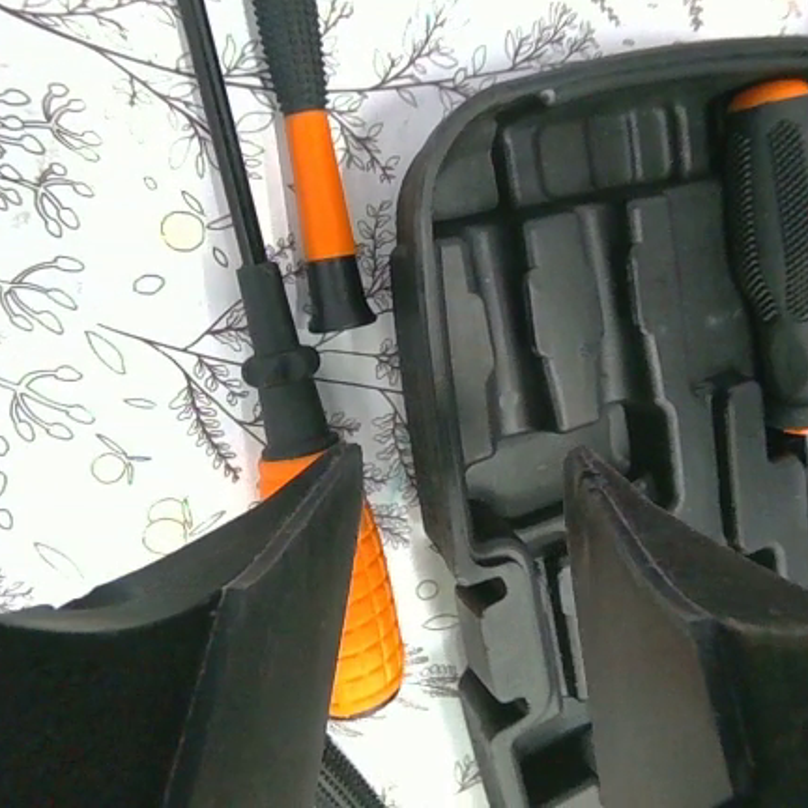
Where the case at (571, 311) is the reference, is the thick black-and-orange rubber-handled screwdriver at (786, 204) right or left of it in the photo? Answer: Right
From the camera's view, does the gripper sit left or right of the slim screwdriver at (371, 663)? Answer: Right
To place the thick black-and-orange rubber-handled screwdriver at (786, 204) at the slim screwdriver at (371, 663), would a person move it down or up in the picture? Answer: Down
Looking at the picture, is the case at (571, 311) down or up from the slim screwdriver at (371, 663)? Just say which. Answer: Up
